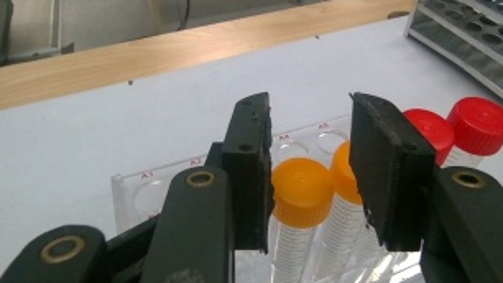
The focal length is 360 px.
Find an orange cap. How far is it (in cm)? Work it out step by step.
Position in the image: (301, 180)
Opposite edges: (302, 158), (302, 227)
Apparent span = 227 - 158 = 69 px
Physical span: about 1.9 cm
Depth = focal length * physical span / apparent span = 360 * 1.9 / 69 = 9.9 cm
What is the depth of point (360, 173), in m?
0.10
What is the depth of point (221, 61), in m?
0.36
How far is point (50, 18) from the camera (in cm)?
171.8
